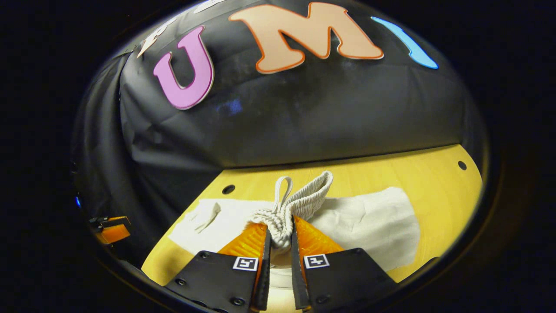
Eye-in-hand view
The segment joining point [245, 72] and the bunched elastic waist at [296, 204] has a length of 37 centimetres.
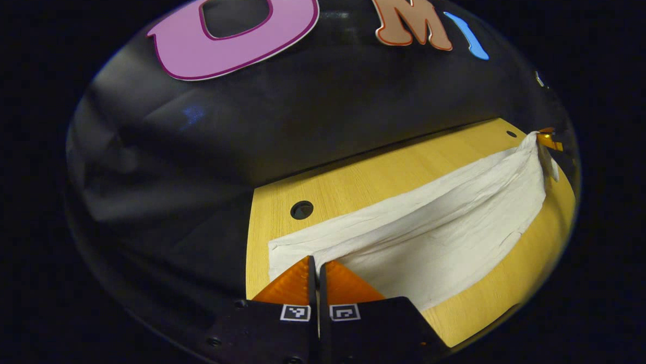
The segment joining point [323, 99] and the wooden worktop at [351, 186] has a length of 23 centimetres.
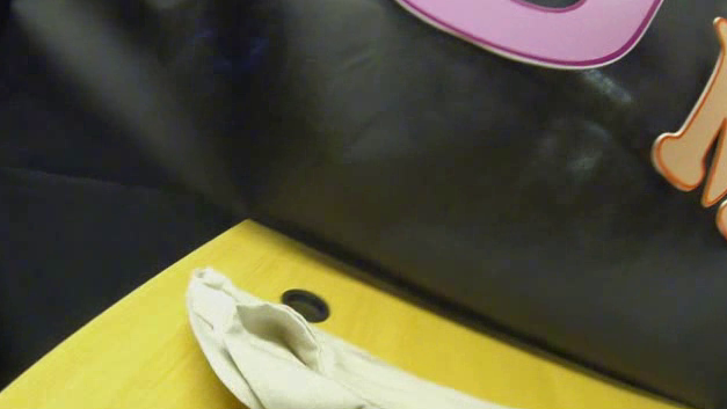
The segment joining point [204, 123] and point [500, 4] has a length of 34 centimetres.
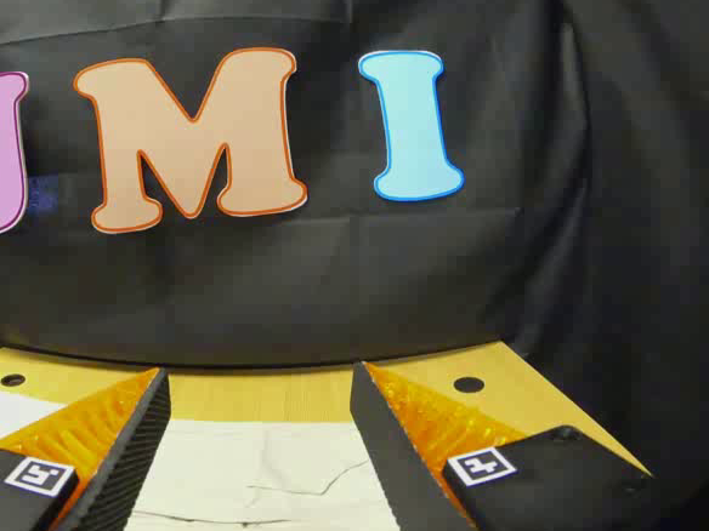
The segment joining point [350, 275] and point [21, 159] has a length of 61 centimetres.
